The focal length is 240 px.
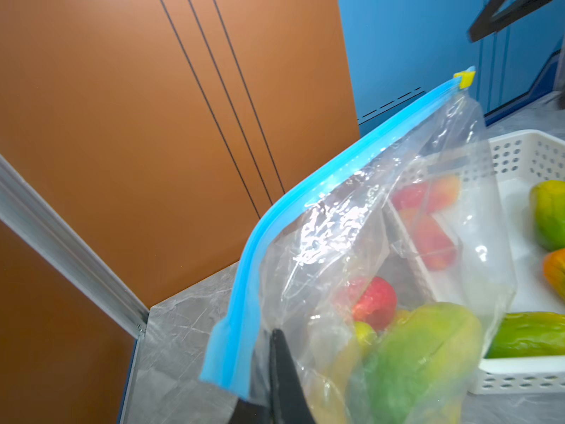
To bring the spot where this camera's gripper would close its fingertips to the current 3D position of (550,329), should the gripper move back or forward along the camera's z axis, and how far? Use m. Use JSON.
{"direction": "forward", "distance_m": 0.133}

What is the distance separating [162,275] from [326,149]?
448mm

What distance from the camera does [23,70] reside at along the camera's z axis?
316mm

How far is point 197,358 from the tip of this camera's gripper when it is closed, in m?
0.366

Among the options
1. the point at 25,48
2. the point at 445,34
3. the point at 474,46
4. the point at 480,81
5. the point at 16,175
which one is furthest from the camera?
the point at 480,81

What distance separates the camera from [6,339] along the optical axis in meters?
0.296

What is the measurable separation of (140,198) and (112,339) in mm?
268

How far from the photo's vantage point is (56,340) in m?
0.354

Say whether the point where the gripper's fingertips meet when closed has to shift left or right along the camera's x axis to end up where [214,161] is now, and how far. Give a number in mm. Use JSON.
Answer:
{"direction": "left", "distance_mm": 129}

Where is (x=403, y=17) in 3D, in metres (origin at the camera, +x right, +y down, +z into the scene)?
(0.231, -0.351, 0.461)

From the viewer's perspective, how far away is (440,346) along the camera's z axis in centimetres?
18.7

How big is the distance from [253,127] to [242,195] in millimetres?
132

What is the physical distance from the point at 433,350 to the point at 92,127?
0.514 metres

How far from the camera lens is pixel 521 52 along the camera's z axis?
58.2cm

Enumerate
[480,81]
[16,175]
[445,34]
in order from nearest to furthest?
[16,175] < [445,34] < [480,81]

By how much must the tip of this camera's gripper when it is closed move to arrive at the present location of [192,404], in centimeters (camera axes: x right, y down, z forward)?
(-12.4, 20.7, 24.0)

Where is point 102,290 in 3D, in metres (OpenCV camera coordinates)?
(-0.361, 0.148, 0.463)

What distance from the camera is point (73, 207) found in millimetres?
409

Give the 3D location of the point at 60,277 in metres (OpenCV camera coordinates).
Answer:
(-0.392, 0.108, 0.402)

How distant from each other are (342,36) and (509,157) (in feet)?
1.174

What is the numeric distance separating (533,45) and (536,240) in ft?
1.759

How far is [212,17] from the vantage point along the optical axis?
0.363 meters

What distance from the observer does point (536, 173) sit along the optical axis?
41.6cm

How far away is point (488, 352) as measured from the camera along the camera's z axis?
0.782 ft

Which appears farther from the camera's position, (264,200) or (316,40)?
(264,200)

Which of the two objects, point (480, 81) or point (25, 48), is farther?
point (480, 81)
